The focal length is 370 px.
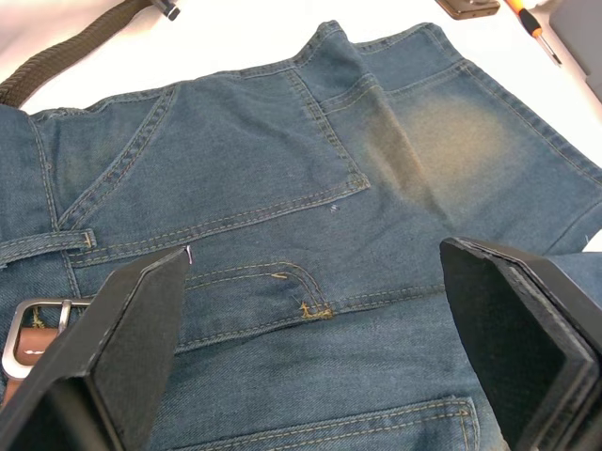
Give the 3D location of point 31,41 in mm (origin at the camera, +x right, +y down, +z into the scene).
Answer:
(-232, -156, 319)

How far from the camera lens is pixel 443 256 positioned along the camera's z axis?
0.335 ft

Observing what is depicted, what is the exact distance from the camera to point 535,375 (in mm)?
64

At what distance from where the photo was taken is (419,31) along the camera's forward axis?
39.9 centimetres

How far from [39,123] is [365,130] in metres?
0.246

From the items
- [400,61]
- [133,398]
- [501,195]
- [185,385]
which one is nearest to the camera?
[133,398]

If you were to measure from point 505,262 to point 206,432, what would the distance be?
0.574ft

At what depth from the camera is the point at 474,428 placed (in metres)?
0.204

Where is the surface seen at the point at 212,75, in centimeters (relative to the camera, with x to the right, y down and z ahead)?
(-7.7, -12.8, 32.2)

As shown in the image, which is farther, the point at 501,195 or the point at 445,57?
the point at 445,57

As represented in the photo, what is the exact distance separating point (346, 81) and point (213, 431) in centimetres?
29.0

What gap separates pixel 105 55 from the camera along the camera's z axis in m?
0.324

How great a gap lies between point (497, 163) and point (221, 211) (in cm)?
24.1

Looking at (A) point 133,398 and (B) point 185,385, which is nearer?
(A) point 133,398

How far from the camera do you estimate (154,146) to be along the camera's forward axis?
275 mm

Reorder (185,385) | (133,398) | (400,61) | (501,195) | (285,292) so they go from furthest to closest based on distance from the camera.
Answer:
(400,61), (501,195), (285,292), (185,385), (133,398)

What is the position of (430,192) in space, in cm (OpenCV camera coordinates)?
(10.2, -2.4, 29.4)

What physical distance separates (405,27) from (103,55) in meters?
0.312

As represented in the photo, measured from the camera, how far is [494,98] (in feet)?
1.205

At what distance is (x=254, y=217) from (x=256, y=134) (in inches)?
3.02

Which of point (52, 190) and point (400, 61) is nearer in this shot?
point (52, 190)

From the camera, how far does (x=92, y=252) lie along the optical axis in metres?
0.228

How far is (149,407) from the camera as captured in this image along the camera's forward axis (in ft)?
0.248
